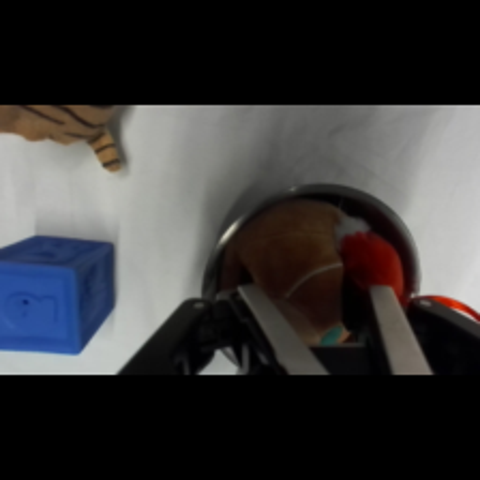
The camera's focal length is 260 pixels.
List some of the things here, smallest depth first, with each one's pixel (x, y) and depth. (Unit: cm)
- striped tiger toy: [67, 125]; 12.9 cm
- blue cube: [54, 292]; 14.1 cm

